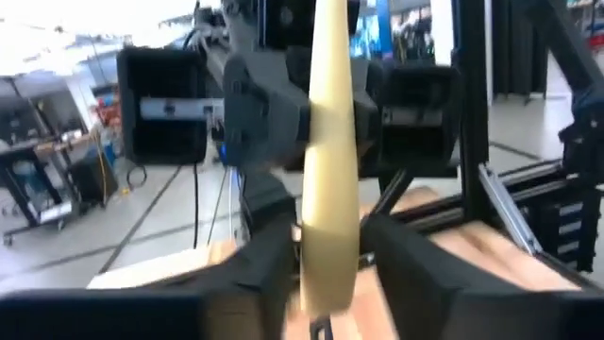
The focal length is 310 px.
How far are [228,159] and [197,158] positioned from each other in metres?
0.029

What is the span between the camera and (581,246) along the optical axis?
0.571 meters

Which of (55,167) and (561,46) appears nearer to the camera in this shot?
(561,46)

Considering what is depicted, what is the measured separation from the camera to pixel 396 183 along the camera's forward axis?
49.9 centimetres

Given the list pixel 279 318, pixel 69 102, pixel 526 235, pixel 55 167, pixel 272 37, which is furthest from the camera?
pixel 69 102

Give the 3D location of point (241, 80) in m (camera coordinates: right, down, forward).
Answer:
(-0.030, -0.043, 0.142)

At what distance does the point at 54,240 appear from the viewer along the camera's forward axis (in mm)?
3024

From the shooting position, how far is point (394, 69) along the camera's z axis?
0.163 m

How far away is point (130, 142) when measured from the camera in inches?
6.13

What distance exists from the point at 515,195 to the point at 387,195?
10.19 inches

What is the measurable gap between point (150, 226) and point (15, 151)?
1591 millimetres

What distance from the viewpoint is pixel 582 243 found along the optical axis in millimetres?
570

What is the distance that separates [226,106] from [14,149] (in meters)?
4.043

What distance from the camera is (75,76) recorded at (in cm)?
409.2

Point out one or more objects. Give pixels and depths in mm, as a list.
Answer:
- cream utensil [329,123]: 98 mm

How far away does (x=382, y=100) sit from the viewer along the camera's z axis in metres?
0.168

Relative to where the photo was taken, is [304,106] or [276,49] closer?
[304,106]

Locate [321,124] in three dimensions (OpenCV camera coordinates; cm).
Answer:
(0.5, -1.6, 9.8)
